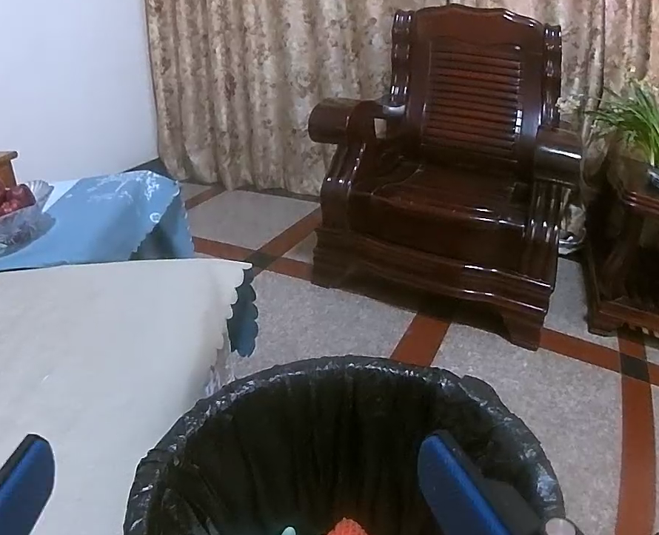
Find a black bag and give the pixel.
340,394

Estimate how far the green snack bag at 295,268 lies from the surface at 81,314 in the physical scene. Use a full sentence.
No green snack bag in view, so I can't say.

Could you tell me how far apart the surface at 95,492 and the surface at 623,366 really are? Reply in plain English.
Straight-line distance, the surface at 95,492 to the surface at 623,366: 57.4 inches.

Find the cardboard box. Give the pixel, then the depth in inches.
There isn't a cardboard box in this view.

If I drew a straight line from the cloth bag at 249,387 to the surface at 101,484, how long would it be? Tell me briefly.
There isn't a cloth bag in this view.

Camera-to-surface at 264,71 range? Use a full sentence.
In this image, the depth of the surface at 264,71 is roughly 88.2 inches.

